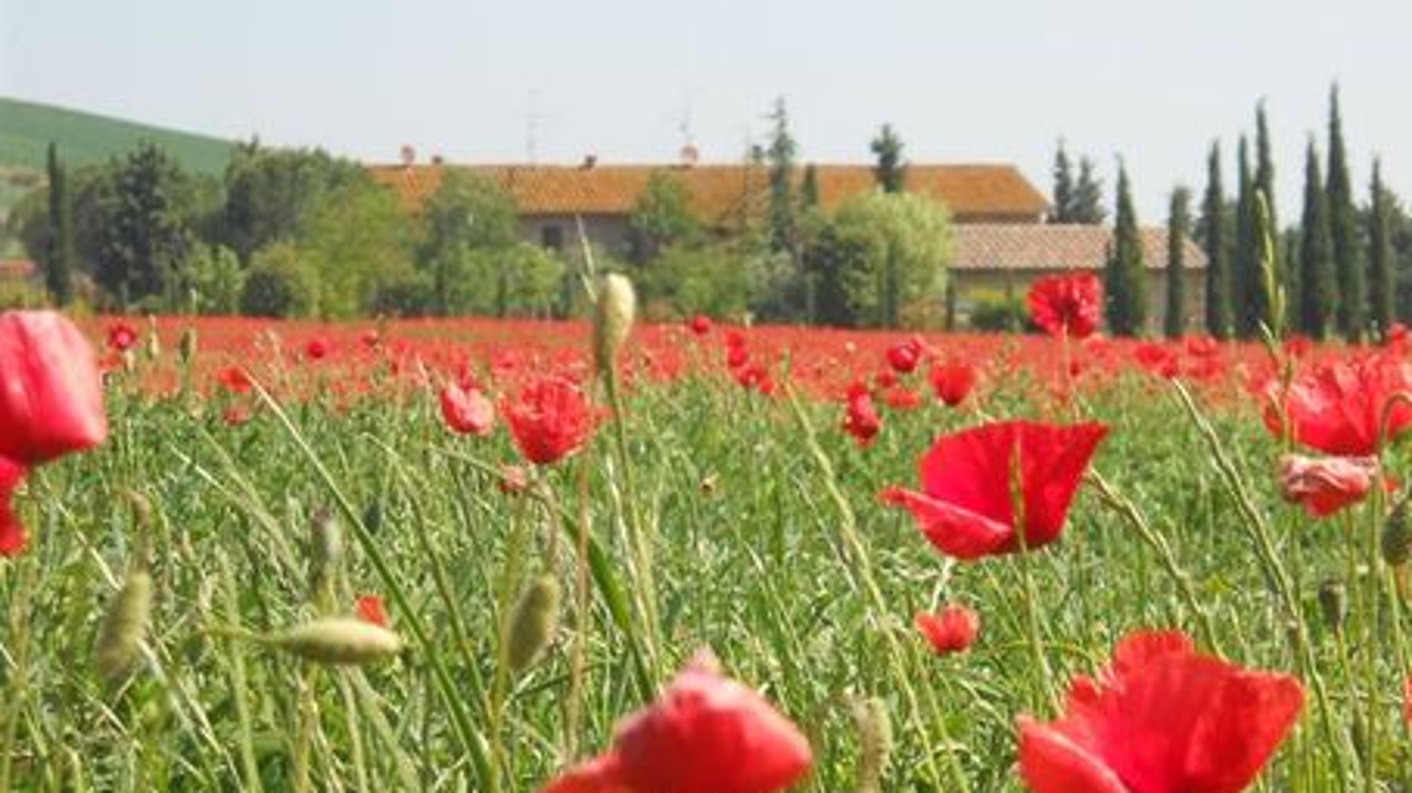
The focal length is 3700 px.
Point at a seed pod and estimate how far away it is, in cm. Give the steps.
Position in the image: (337, 642)
Endpoints: (265, 639), (399, 645)
Span in the image = √((399 − 265)² + (645 − 639)²) = 134 px
True span ≈ 2.9 cm
Depth = focal length × true span / span in the image = 3700 × 2.9 / 134 = 80.1 cm
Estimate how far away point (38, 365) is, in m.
0.81
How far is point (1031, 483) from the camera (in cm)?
83.5
